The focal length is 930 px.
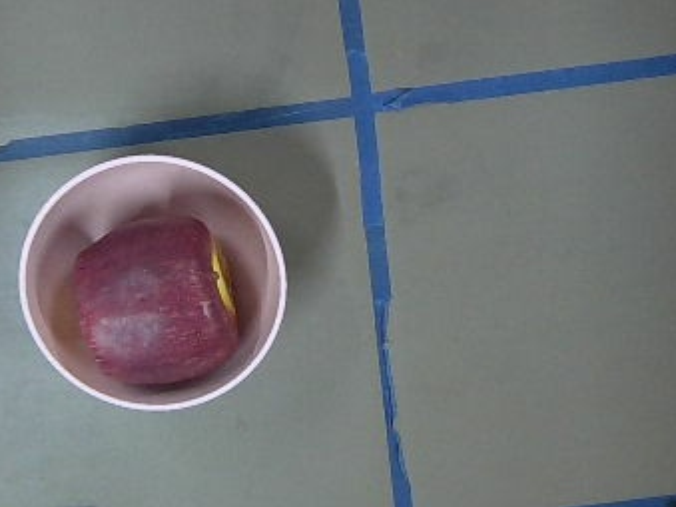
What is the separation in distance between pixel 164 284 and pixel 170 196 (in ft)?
0.214

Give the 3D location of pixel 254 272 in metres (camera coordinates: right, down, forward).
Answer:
(-0.041, 0.009, 0.455)

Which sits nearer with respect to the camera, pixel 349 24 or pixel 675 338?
pixel 349 24

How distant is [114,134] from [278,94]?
0.082 m

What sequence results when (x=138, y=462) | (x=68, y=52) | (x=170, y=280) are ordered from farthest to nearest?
(x=138, y=462) → (x=68, y=52) → (x=170, y=280)

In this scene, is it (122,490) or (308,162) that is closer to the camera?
(308,162)

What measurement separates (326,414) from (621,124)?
0.210 m

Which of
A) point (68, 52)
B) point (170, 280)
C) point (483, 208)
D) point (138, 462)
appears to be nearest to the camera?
point (170, 280)

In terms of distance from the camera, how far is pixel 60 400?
483mm

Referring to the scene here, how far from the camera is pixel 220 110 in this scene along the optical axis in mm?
446

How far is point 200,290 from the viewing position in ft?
1.339

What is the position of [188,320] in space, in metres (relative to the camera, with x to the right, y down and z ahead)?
(-0.066, 0.029, 0.408)

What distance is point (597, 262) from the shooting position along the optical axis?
0.475 m

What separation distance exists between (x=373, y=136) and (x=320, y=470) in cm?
18.0

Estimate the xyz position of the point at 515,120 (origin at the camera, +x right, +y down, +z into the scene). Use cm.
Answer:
(8.7, -6.5, 45.3)

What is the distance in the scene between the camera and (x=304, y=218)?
1.520ft

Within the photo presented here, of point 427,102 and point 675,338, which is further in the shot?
point 675,338

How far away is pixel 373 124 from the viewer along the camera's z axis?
451 mm

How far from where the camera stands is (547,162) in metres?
0.459

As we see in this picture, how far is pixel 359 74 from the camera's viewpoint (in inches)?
17.48

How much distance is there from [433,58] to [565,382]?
18.3 centimetres

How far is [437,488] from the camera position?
0.506 meters

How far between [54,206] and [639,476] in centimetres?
33.5
